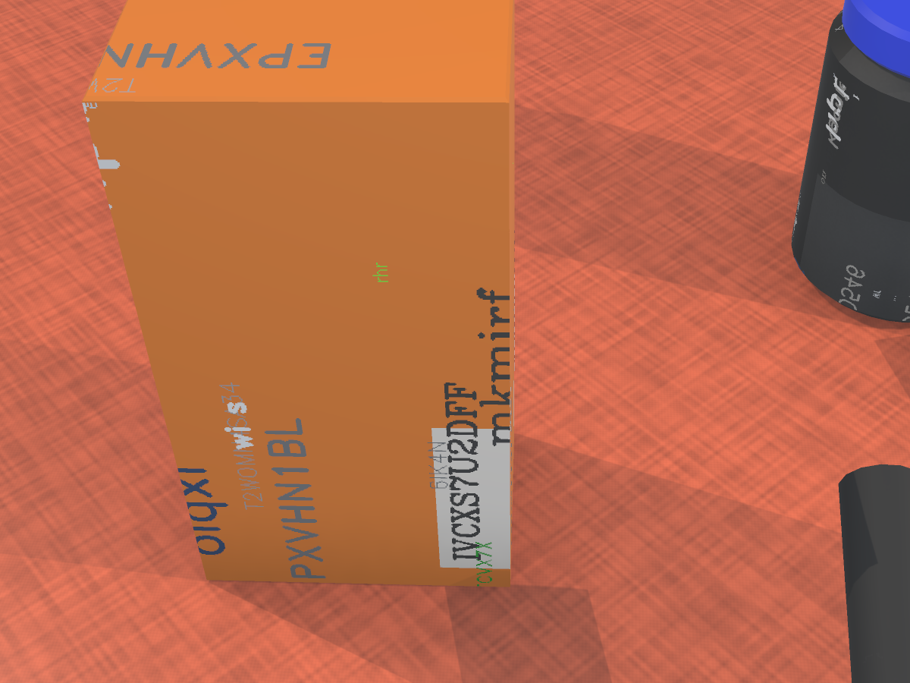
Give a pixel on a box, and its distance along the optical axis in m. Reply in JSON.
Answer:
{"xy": [324, 275], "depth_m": 0.320}

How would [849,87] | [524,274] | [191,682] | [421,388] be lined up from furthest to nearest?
[524,274] → [849,87] → [191,682] → [421,388]

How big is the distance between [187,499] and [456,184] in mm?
137

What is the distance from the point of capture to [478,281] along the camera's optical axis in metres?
0.319

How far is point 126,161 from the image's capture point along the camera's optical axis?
0.300 metres

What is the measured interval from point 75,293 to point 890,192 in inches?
11.56

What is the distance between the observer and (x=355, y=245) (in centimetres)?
31.3

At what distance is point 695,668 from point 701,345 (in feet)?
0.435

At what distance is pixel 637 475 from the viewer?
0.433 m

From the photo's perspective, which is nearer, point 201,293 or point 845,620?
point 201,293

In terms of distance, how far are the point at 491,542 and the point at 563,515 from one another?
0.137 ft

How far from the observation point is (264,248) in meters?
0.315

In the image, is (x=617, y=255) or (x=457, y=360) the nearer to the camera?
(x=457, y=360)

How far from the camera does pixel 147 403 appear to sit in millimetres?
463

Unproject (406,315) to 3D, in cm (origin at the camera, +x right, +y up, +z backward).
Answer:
(-1.2, 0.6, -32.8)

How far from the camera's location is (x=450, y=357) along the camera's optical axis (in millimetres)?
337

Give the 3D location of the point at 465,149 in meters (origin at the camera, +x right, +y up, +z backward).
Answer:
(0.002, 0.042, -0.293)

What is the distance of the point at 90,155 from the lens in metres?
0.570
